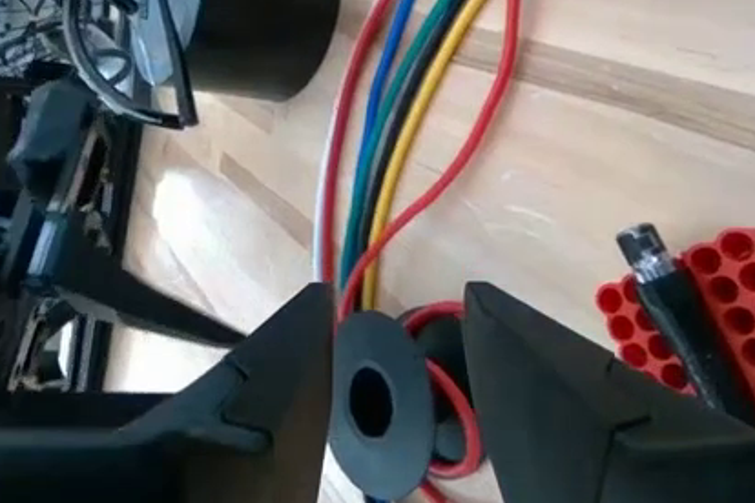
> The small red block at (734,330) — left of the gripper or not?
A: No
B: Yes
A
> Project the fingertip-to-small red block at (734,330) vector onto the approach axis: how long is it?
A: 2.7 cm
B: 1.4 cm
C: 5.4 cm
A
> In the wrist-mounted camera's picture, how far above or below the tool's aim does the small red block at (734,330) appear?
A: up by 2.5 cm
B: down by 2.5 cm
B
